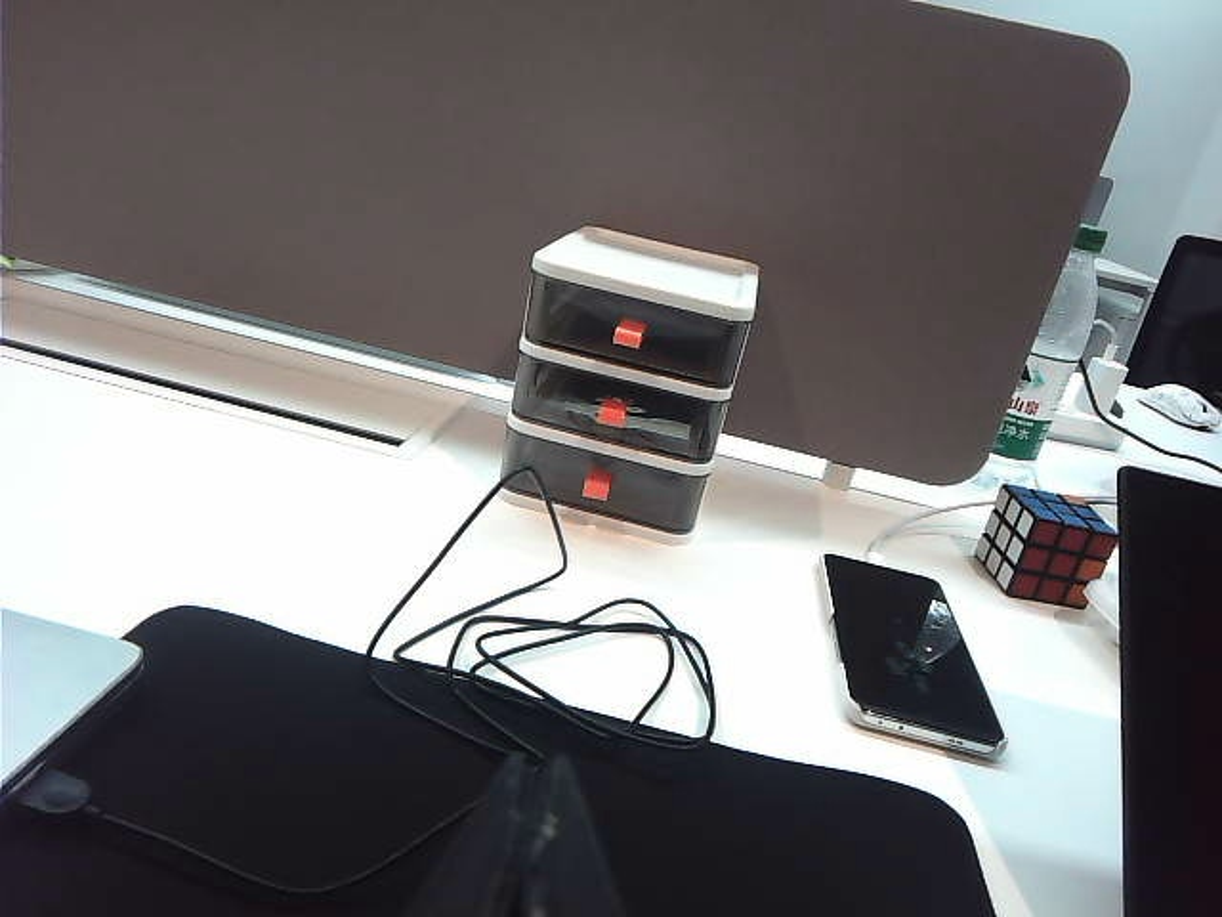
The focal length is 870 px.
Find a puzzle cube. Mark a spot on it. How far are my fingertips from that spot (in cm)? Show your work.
Where the fingertips would meet: pixel (540, 793), depth: about 9.6 cm
Puzzle cube: pixel (1041, 541), depth: about 55.8 cm
Ahead = object depth - fingertip depth = 55.8 - 9.6 = 46.2 cm
Right of the fingertips: about 27.7 cm
Down from the fingertips: about 1.8 cm
Total distance = sqrt(ahead^2 + right^2 + down^2) = sqrt(46.2^2 + 27.7^2 + 1.8^2) = 53.9 cm
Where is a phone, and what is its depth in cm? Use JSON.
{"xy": [915, 656], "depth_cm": 46.1}
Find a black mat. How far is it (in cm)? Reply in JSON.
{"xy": [287, 746], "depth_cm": 32.3}
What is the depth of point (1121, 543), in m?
0.331
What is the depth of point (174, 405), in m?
0.585
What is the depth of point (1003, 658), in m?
0.496
